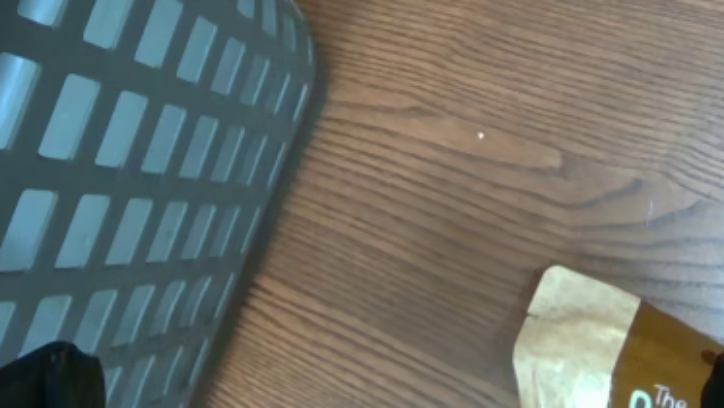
As seen in the photo, which lies farther from the camera: the spot at [690, 366] or the spot at [402, 243]?
The spot at [402, 243]

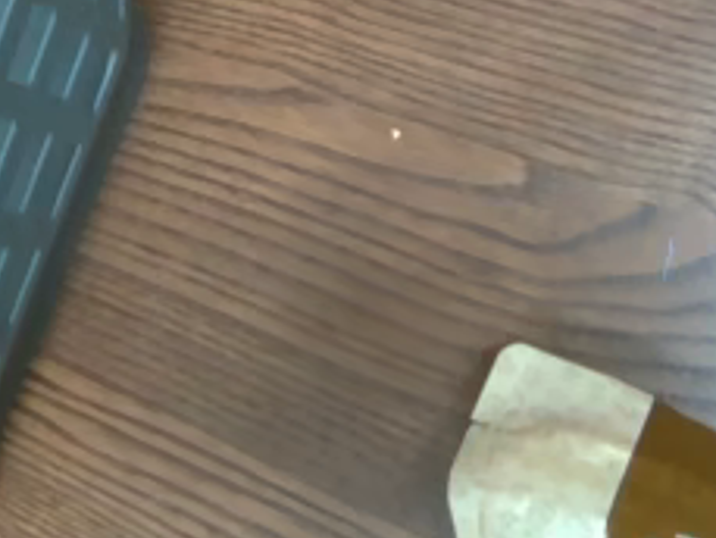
As seen in the photo, which lies farther from the camera: the spot at [514, 270] or the spot at [645, 527]?
The spot at [514, 270]

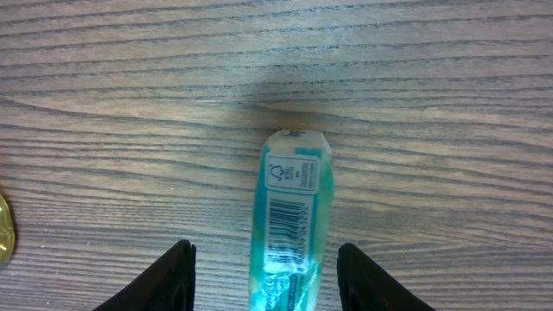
As seen in the photo, which lies farther from the camera: the spot at [353, 257] or the spot at [460, 239]?
The spot at [460, 239]

